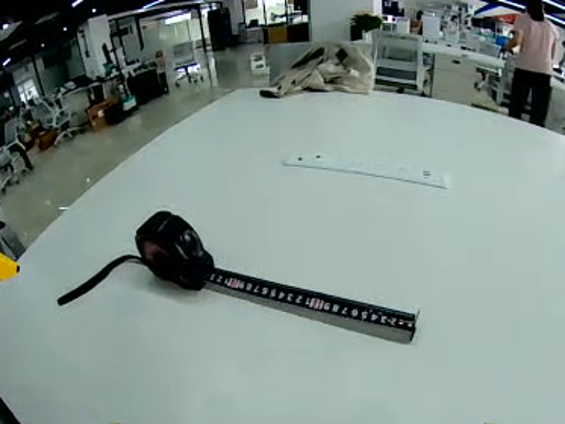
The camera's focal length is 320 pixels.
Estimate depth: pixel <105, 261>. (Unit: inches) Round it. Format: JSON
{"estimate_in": 17}

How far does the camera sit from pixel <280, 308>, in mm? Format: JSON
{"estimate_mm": 327}

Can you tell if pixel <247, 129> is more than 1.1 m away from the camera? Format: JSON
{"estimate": false}

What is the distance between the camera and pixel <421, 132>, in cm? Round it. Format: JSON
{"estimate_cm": 70}

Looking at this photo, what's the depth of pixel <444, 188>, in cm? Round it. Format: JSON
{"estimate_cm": 50}

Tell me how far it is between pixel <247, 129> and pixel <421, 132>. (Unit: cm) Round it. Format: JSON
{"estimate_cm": 42}

